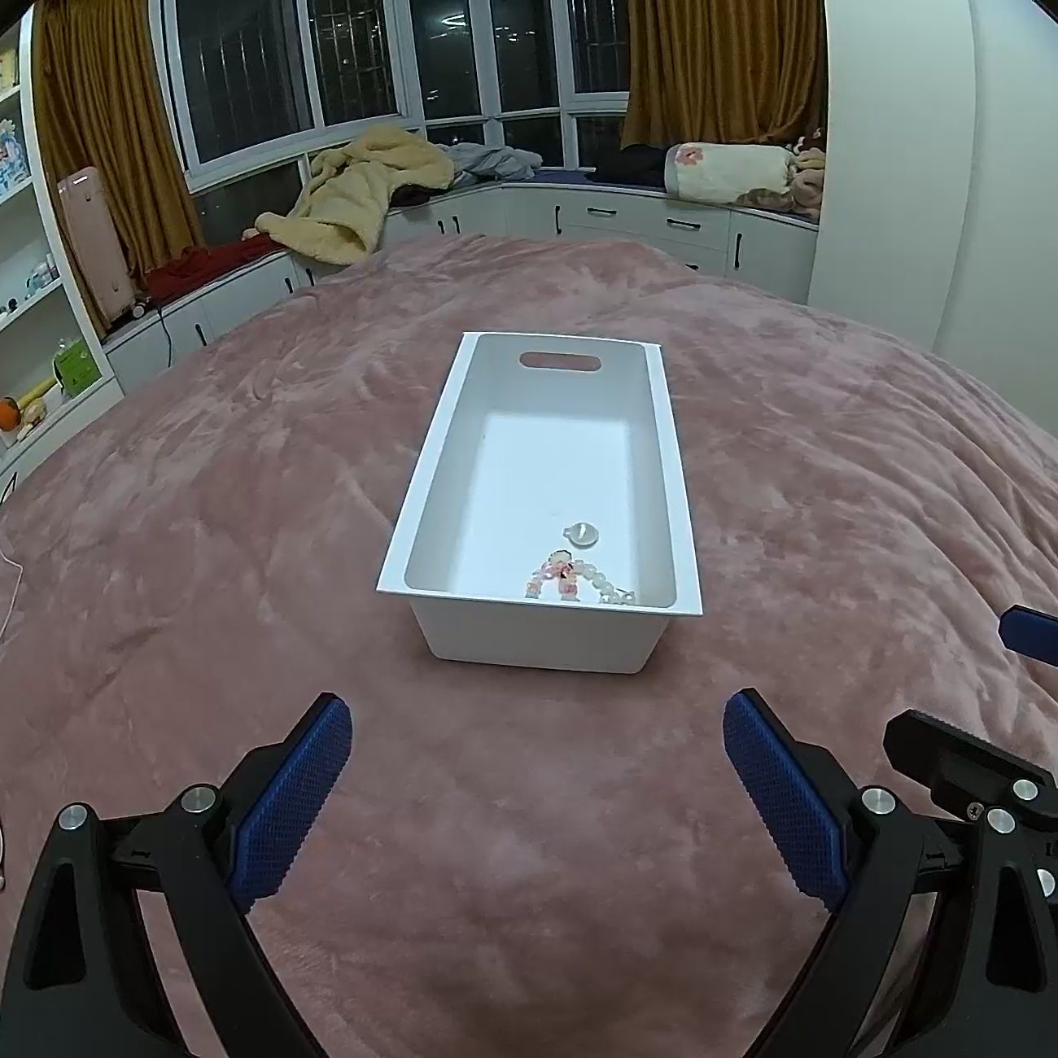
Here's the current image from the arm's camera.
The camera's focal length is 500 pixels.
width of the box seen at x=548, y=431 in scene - 183 millimeters
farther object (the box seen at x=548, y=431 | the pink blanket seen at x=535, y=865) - the box
